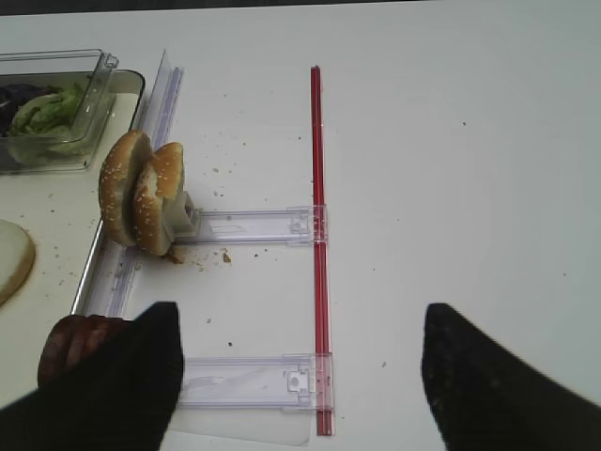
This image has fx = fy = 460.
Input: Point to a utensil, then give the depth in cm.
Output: no utensil visible
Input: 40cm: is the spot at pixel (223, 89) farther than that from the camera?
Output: yes
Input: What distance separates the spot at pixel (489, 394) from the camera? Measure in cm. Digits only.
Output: 8.2
